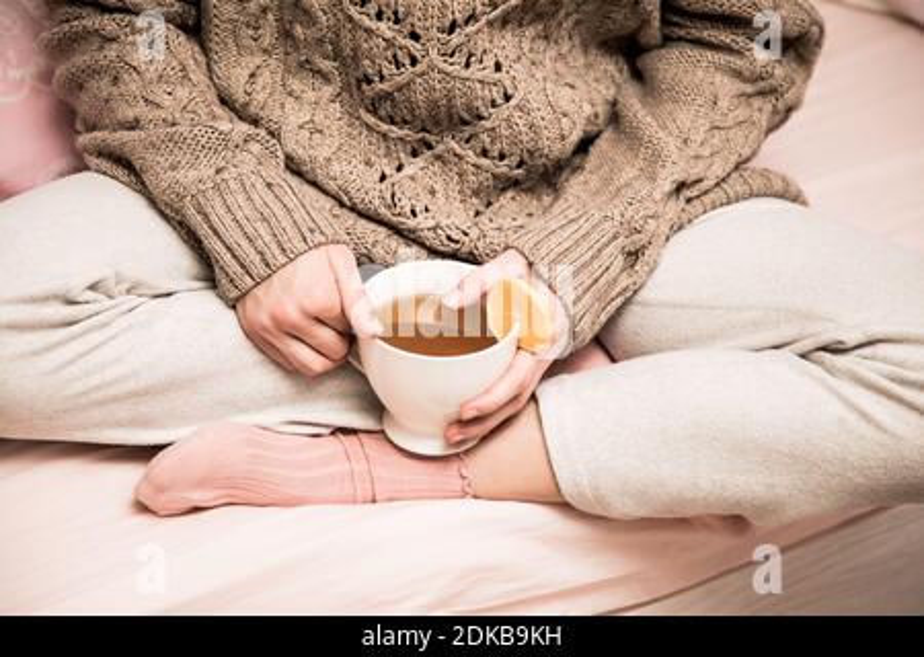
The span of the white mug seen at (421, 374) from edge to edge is 105 millimetres.
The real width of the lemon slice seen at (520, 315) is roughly 55 millimetres.
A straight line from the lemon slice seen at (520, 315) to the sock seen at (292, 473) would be 194 millimetres long.
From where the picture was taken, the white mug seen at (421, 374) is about 934 millimetres away.
